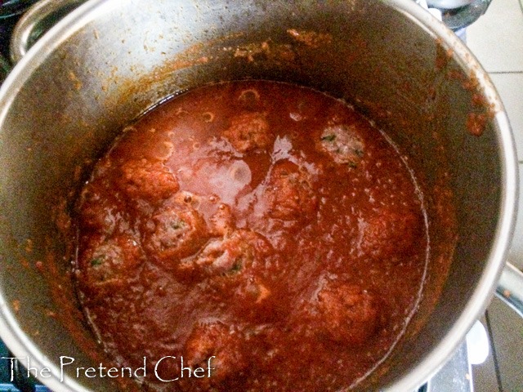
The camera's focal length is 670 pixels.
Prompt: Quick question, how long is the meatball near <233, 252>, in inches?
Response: 1.7 inches.

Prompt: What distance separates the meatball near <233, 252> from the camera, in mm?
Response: 348 millimeters.

